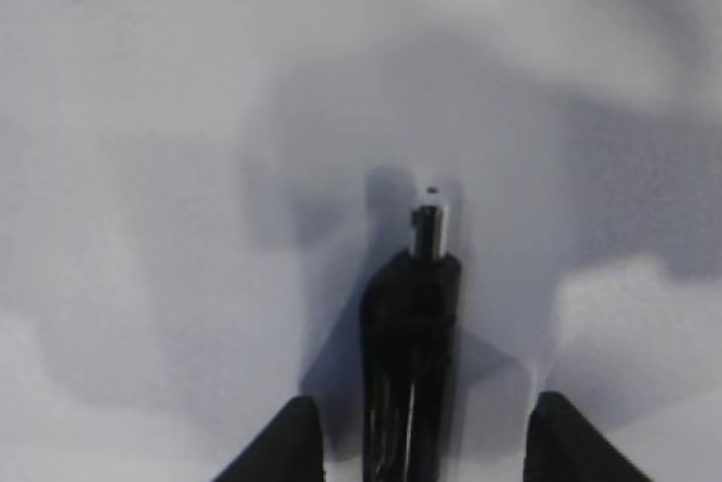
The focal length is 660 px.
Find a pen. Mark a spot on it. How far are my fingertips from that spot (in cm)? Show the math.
Where the fingertips would meet: pixel (421, 414), depth ≈ 12.1 cm
Pen: pixel (408, 305), depth ≈ 10.2 cm
Forward = object depth - fingertip depth = 10.2 - 12.1 = -1.9 cm
Right of the fingertips ≈ -0.2 cm
Down from the fingertips ≈ -2.1 cm
Distance = √(forward² + right² + down²) = √((-1.9)² + (-0.2)² + (-2.1)²) = 2.8 cm
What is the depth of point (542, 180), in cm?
10.3
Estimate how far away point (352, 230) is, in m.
0.10
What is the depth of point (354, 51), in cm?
9.4
